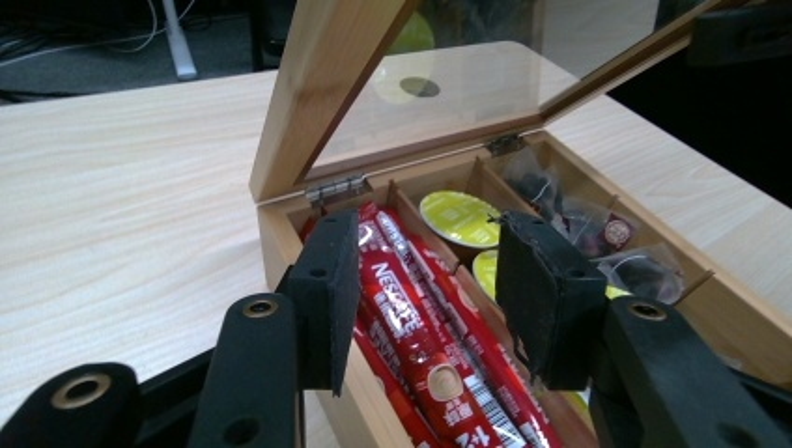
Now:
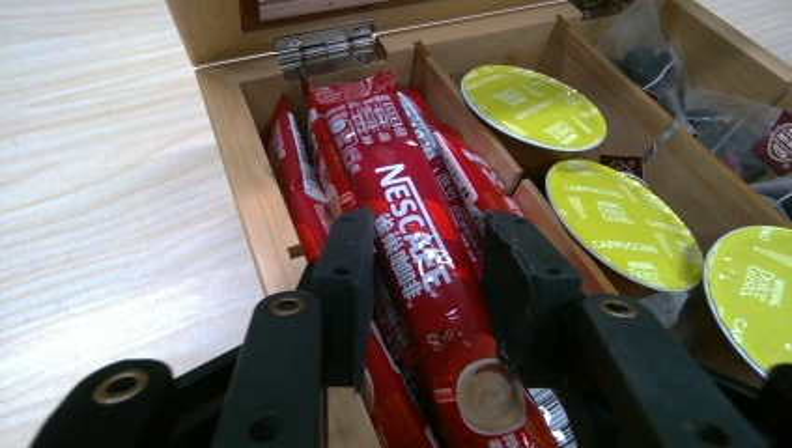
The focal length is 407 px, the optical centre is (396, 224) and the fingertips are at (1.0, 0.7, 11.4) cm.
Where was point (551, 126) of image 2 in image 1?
[475, 231]
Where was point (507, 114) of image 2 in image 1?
[448, 226]
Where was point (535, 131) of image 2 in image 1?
[465, 236]
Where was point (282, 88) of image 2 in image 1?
[310, 214]
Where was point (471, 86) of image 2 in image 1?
[426, 208]
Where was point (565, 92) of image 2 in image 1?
[483, 207]
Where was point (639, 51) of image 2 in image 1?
[528, 176]
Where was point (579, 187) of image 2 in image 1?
[492, 267]
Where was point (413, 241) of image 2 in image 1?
[397, 306]
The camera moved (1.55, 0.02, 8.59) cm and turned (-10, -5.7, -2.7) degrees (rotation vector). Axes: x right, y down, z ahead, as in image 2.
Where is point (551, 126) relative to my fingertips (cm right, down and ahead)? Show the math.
Match in image 1: (475, 231)
Lens distortion: small
With the camera's turn undone = (475, 231) rotated by (10, 5.7, 2.7) degrees = (521, 164)
Shift in y = 164 - 126 = 38 px
Pixels from centre = 164 - 224 = -60 px
Depth = (focal length * move down - pixels from centre * move ahead) / shift = (407 * 0.02 - (-60) * 8.59) / 38 = (8.14 - (-515.4)) / 38 = 523.54 / 38 = 13.8 cm
Right of the camera = (x - centre x) * depth / focal length = (551 - 396) * 13.8 / 407 = 5.3 cm
Down from the camera = (y - centre y) * depth / focal length = (126 - 224) * 13.8 / 407 = -3.3 cm
From the fingertips = (right, down, depth) - fingertips = (5.3, -3.3, 13.8) - (1.0, 0.7, 11.4) = (4.3, -4.0, 2.4) cm
If I closed now, would that point be between the fingertips? no
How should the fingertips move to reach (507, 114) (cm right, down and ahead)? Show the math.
Match in image 1: (448, 226)
Lens distortion: small
With the camera's turn undone = (448, 226) rotated by (10, 5.7, 2.7) degrees = (493, 157)
Shift in y = 157 - 114 = 43 px
Pixels from centre = 157 - 224 = -67 px
Depth = (focal length * move down - pixels from centre * move ahead) / shift = (407 * 0.02 - (-67) * 8.59) / 43 = (8.14 - (-575.53)) / 43 = 583.67 / 43 = 13.6 cm
Right of the camera = (x - centre x) * depth / focal length = (507 - 396) * 13.6 / 407 = 3.7 cm
Down from the camera = (y - centre y) * depth / focal length = (114 - 224) * 13.6 / 407 = -3.7 cm
From the fingertips = (right, down, depth) - fingertips = (3.7, -3.7, 13.6) - (1.0, 0.7, 11.4) = (2.7, -4.4, 2.2) cm
If I closed now, would that point be between the fingertips? no
